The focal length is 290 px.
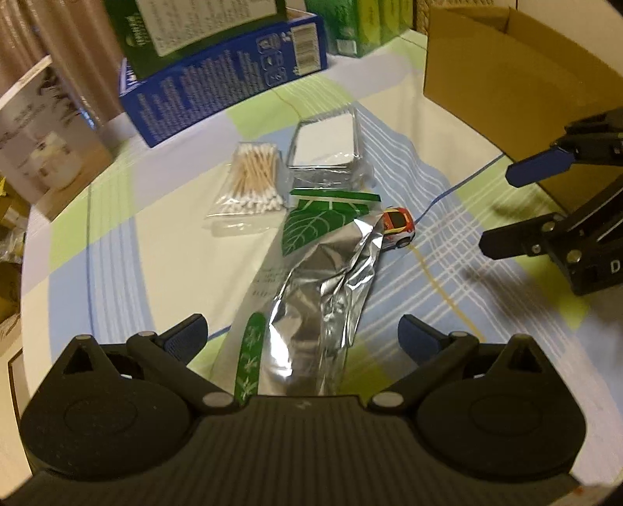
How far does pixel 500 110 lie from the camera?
8.96 inches

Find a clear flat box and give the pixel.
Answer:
(325, 142)

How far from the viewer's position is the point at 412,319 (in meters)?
0.127

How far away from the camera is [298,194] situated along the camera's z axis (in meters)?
0.233

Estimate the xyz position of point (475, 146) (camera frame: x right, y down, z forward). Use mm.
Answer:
(190, -110, 267)

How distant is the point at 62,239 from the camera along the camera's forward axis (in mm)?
276

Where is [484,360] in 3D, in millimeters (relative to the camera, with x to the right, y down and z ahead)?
(60, 38, 78)

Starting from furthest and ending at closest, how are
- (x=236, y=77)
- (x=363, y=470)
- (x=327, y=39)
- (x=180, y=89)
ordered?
(x=327, y=39) > (x=236, y=77) > (x=180, y=89) > (x=363, y=470)

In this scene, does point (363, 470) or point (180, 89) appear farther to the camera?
point (180, 89)

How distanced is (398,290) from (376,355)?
0.166 feet

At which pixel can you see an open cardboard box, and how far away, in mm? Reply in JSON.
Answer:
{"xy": [506, 78], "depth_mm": 195}

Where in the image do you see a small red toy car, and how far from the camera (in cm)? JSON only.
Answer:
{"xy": [398, 228], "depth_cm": 21.0}

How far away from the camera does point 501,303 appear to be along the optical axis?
7.28 inches

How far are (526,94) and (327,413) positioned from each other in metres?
0.303

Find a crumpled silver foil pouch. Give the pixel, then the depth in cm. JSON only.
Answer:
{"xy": [312, 296], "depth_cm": 17.6}

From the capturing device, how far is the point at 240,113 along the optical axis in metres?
0.337

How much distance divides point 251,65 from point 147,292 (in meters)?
0.296

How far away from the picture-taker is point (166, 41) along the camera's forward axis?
23.9 centimetres

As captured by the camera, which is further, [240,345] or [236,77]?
[236,77]

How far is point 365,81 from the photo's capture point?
34.8 centimetres

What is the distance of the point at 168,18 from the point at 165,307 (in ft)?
0.988
